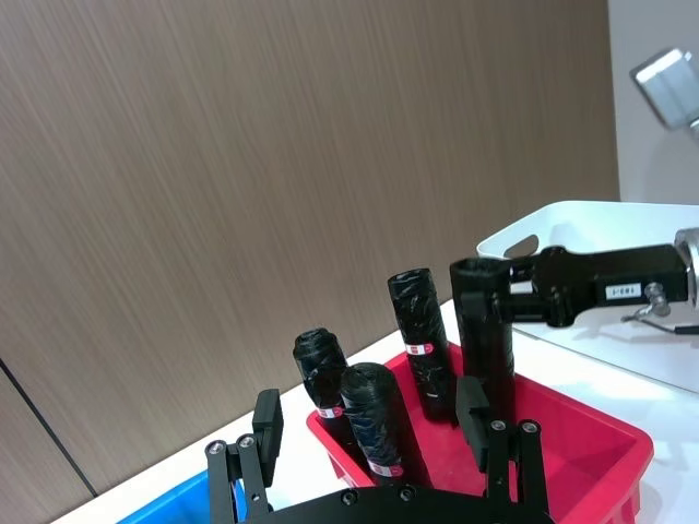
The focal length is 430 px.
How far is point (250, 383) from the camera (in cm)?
58.3
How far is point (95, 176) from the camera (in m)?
0.460
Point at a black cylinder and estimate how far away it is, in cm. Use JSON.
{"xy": [375, 406], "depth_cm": 29.2}
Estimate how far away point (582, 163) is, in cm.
79.8
